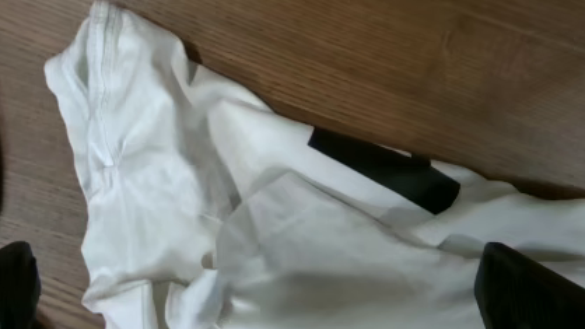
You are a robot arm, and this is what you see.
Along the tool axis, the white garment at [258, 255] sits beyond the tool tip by 0.117 meters.
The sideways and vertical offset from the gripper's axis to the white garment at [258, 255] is 0.001 meters to the left and 0.112 meters down.
